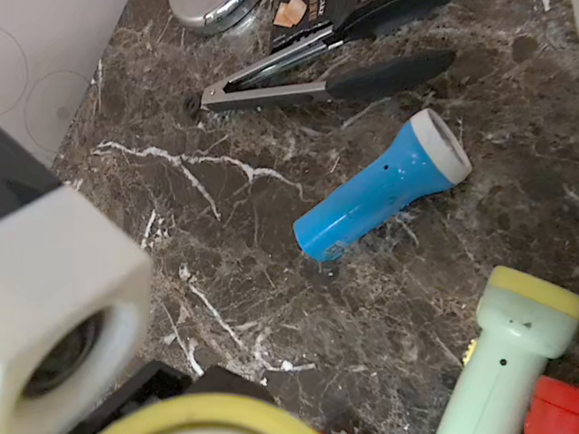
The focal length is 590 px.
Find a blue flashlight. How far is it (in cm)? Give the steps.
Pixel: (422, 165)
Edges: (303, 249), (454, 135)
Size in the image = sqrt((454 - 303)^2 + (249 - 135)^2) = 189 px
True size ≈ 11.7 cm
Distance from the camera = focal length * true size / size in the image = 590 * 11.7 / 189 = 36.5 cm
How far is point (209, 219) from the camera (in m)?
0.526
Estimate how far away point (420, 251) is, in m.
0.388
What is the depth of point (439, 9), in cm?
42.5
